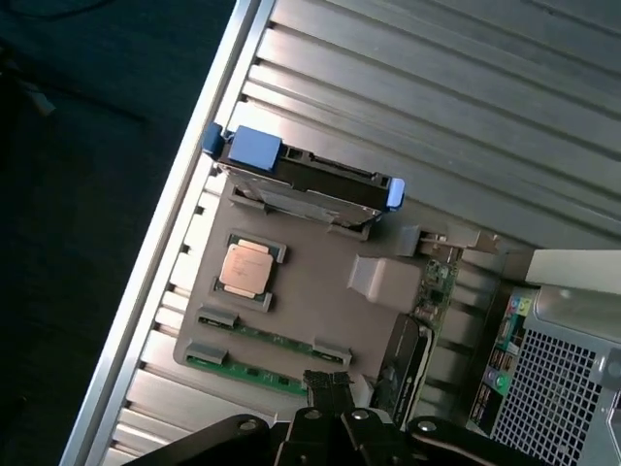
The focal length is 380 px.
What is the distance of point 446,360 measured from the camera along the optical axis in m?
0.38

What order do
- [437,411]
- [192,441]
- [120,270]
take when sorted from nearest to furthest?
[192,441] < [437,411] < [120,270]

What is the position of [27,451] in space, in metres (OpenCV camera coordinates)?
(-0.881, 0.670, 1.183)

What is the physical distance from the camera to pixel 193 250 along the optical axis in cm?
37.9

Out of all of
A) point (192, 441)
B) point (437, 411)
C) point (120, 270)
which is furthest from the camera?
point (120, 270)

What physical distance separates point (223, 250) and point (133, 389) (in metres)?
0.16

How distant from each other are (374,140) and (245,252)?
170 mm

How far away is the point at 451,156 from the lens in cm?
38.6

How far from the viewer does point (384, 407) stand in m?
0.31

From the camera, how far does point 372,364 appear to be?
36.4 centimetres

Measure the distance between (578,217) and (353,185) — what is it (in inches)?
11.71

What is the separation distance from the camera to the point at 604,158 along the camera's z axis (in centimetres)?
38.9

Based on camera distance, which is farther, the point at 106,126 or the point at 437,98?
the point at 106,126

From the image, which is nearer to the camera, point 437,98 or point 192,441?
point 192,441

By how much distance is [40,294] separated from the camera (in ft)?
3.97

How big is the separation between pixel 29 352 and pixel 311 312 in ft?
4.12

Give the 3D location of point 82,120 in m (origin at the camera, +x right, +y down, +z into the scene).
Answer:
(-0.742, -0.381, 1.238)

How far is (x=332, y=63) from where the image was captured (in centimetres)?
38.6

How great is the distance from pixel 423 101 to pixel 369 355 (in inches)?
10.20

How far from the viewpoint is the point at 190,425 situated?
36.5cm

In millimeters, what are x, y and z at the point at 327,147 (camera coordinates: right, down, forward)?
(18, -90, 382)

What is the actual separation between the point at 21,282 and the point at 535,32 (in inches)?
57.58

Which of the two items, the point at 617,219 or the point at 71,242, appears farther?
the point at 71,242
